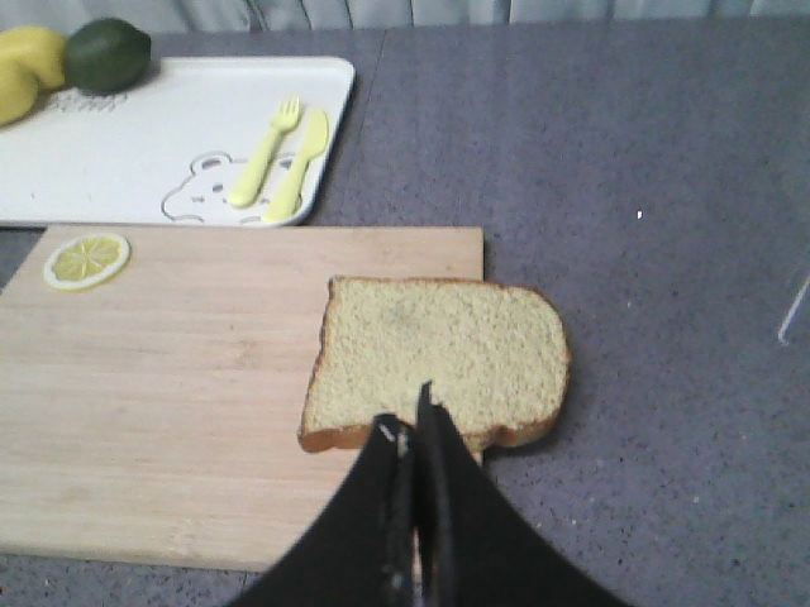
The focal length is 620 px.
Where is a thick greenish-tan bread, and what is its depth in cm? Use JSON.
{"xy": [437, 355], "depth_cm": 34.6}
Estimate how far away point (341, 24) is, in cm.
72.1
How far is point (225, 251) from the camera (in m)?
0.445
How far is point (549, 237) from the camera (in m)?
0.453
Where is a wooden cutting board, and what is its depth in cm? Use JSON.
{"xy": [179, 393], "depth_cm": 36.5}
